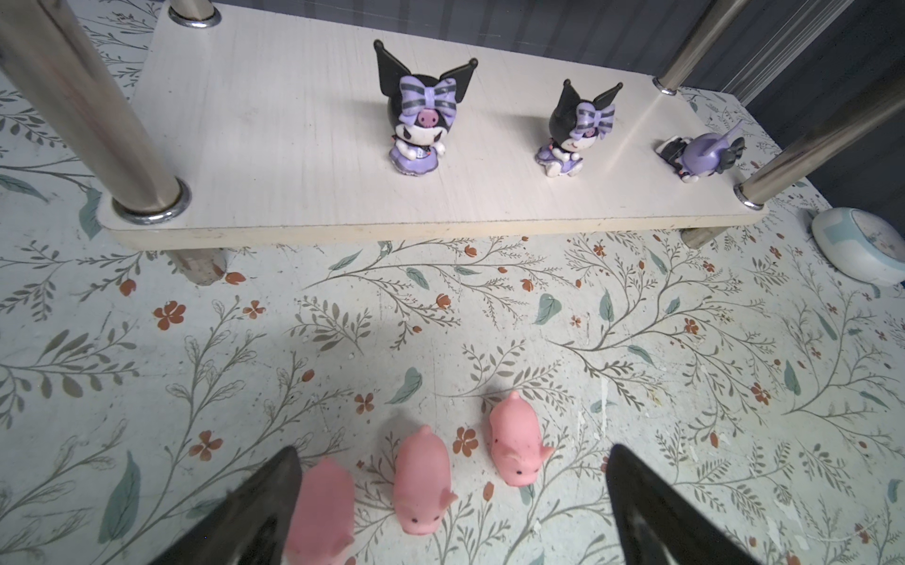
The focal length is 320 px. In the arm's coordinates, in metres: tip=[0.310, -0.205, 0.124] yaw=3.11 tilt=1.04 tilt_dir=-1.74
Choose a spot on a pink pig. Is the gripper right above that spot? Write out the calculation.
Pink pig: at (422, 489)
Going straight down, the gripper lands at: (410, 478)
Gap right in the picture ≈ 0.006 m
Gap up in the picture ≈ -0.005 m
Picture right, in the arm's axes = (cos(yaw), sin(yaw)) = (cos(3.11), sin(3.11)) = (-1.000, 0.032)
Picture up, in the arm's axes = (-sin(yaw), cos(yaw)) = (-0.032, -1.000)
Move = gap right * picture right + gap up * picture up = 0.006 * (-1.000, 0.032) + (-0.005) * (-0.032, -1.000) = (-0.006, 0.005) m
New position = tip + move = (0.310, -0.205) + (-0.006, 0.005) = (0.304, -0.200) m
Distance to move = sqrt((-0.006)^2 + 0.005^2) = 0.008 m
Lined up (within 0.02 m)? 0.008 < 0.02, so yes
